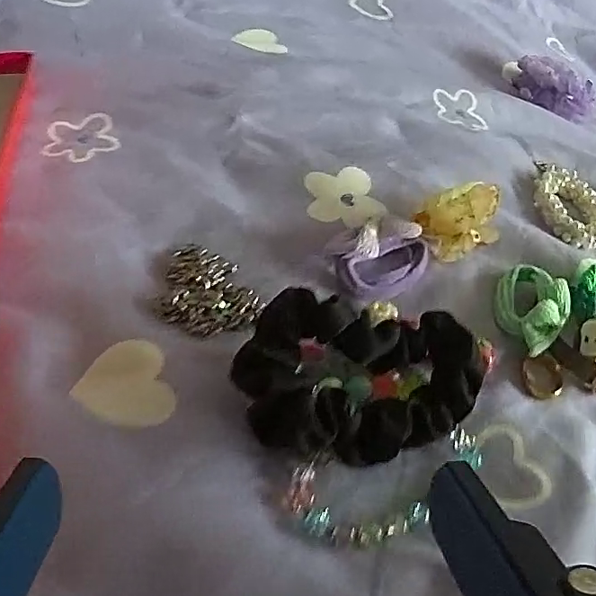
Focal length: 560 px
- If a spotlight crossed the photo starting at the left edge, would it light the purple scrunchie located at [547, 84] before or after lighting the centre?
- After
- Relative to the black scrunchie located at [298, 417], does the purple scrunchie located at [547, 84] belong to the background or the foreground of the shot?
- The background
- After a horizontal flip of the picture, which one should I tell a viewer is the leftmost, the purple scrunchie located at [547, 84] or the black scrunchie located at [298, 417]?
- The purple scrunchie
- If the purple scrunchie located at [547, 84] and the black scrunchie located at [298, 417] swapped places, would the purple scrunchie located at [547, 84] look bigger to the camera afterward?
- Yes
